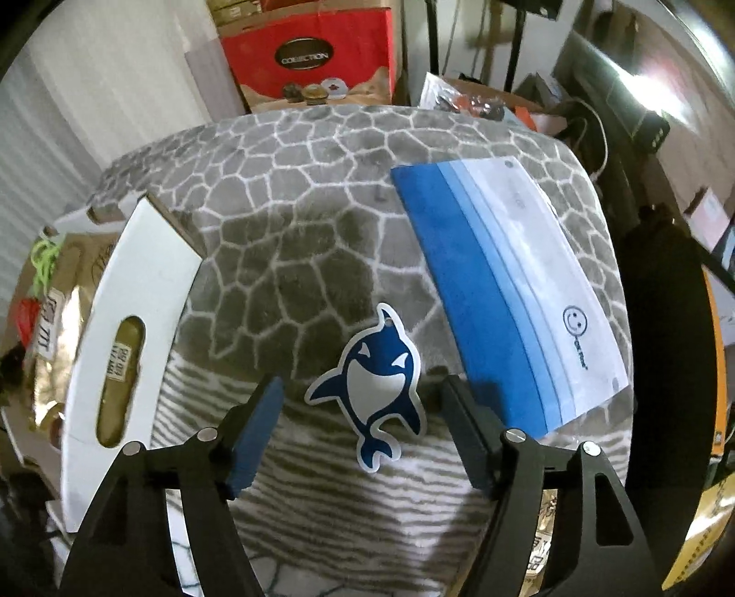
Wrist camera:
Operator: What is the depth value of the spot at (x=275, y=484)?
1: 0.19m 2: 0.03m 3: 0.10m 4: 0.06m
Robot: 3
Operator: Next: the spot at (x=481, y=424) or the spot at (x=513, y=369), which is closer to the camera?
1: the spot at (x=513, y=369) 2: the spot at (x=481, y=424)
Robot: 2
Operator: In this picture, how far from the camera is the spot at (x=530, y=313)?
1: 0.12m 2: 0.18m 3: 0.26m
Robot: 1
Operator: How far is the spot at (x=513, y=369) away from the spot at (x=530, y=313)?
1: 0.05m 2: 0.07m 3: 0.03m
Robot: 3
